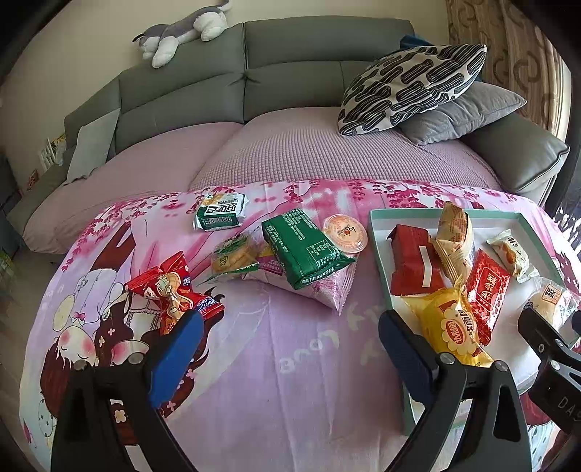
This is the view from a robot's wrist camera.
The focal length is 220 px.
Pixel (283, 218) lies at roughly 205 mm from the camera.
Pixel (418, 309) has a depth from the camera of 157 mm.
The camera sees pixel (193, 258) at a depth of 259 mm.
From where the picture was taken, pixel (329, 140) is about 423 mm away.
Pixel (146, 223) lies at roughly 314 mm from the camera.
Pixel (397, 142) has a depth from the camera of 398 mm.
